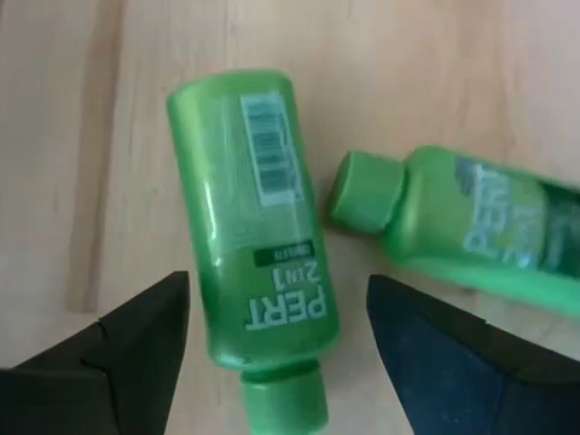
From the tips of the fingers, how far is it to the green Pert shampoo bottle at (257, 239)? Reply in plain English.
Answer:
Measured from the fingertips, the green Pert shampoo bottle at (257, 239) is 0.7in away.
